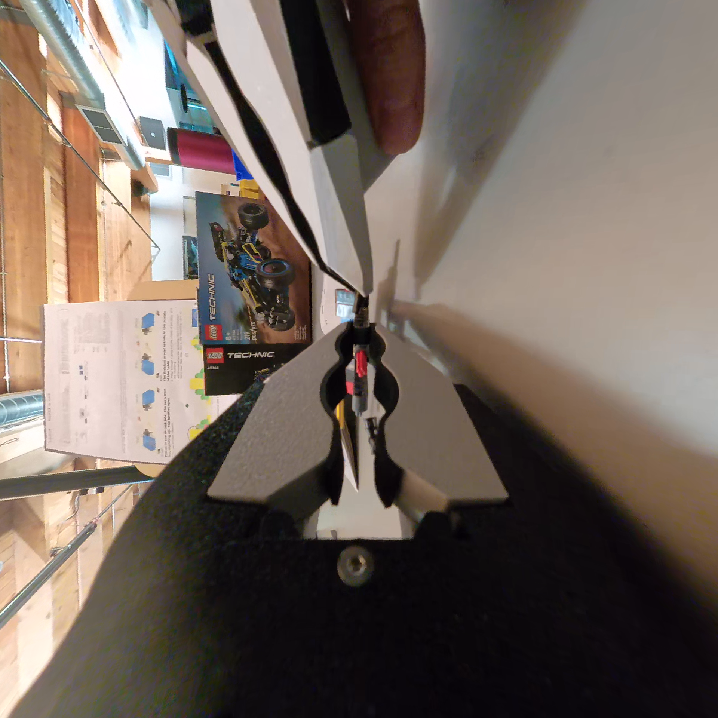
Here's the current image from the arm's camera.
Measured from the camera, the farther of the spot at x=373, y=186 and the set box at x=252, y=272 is the set box at x=252, y=272.
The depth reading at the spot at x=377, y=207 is 19 cm.
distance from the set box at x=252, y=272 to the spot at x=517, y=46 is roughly 36 cm
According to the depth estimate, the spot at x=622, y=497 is 6 cm from the camera.
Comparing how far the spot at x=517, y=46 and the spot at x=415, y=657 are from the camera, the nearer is the spot at x=415, y=657.
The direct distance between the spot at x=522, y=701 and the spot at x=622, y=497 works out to 5 cm.
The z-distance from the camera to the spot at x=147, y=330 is 52 cm.
